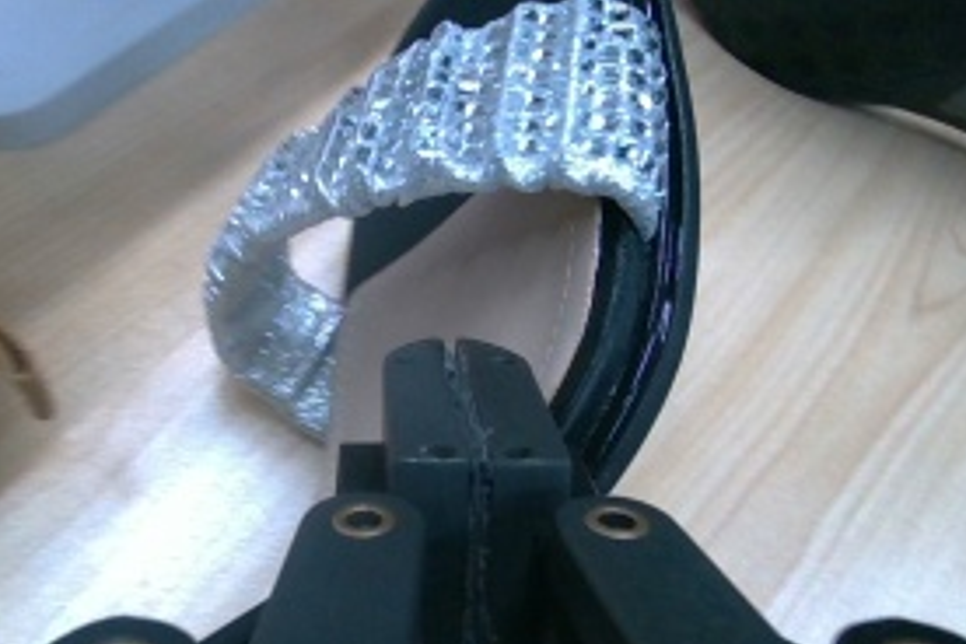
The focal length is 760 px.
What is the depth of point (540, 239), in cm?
11.8
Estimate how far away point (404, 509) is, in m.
0.08
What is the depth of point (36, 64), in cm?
19.0
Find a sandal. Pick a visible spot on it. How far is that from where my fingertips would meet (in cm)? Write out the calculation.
Where the fingertips would meet: pixel (432, 383), depth ≈ 10.8 cm
Sandal: pixel (516, 127), depth ≈ 9.6 cm
Ahead = object depth - fingertip depth = 9.6 - 10.8 = -1.2 cm
Right of the fingertips ≈ 1.0 cm
Down from the fingertips ≈ -3.2 cm
Total distance = √(ahead² + right² + down²) = √((-1.2)² + 1.0² + (-3.2)²) = 3.6 cm
